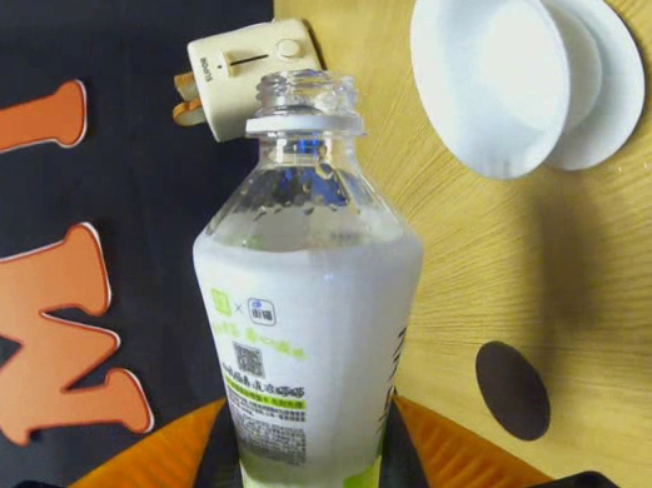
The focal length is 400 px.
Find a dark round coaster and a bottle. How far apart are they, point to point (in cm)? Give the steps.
Dark round coaster: pixel (506, 373), depth ≈ 24.1 cm
Bottle: pixel (305, 252), depth ≈ 8.7 cm
Difference across the image ≈ 18.1 cm
Depth difference = 24.1 − 8.7 = 15.4 cm
Straight-line distance = √(difference across the image² + depth difference²) = √(18.1² + 15.4²) = 23.8 cm
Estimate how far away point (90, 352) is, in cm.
50.4
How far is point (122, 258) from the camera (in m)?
0.541
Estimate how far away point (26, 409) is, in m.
0.465
